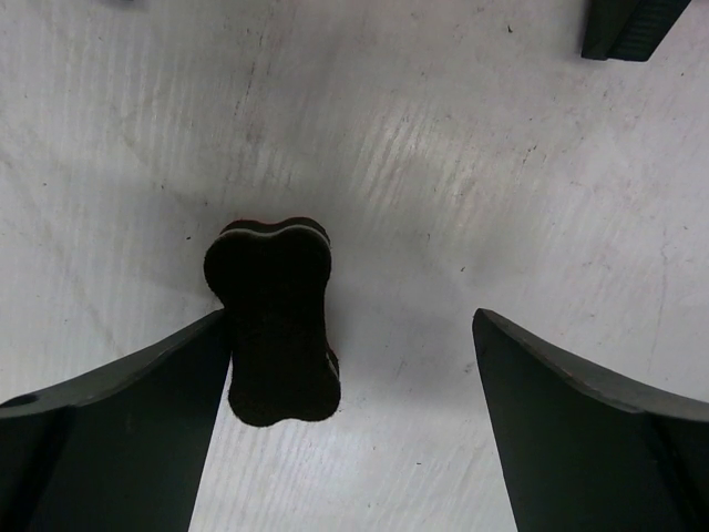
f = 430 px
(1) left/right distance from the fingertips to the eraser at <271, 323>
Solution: Probably 0.03 metres left.
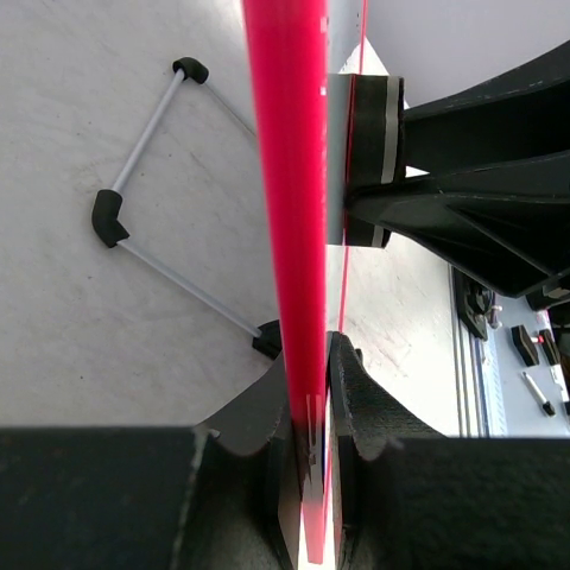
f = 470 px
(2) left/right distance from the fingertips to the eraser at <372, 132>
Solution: Probably 0.02 metres right.
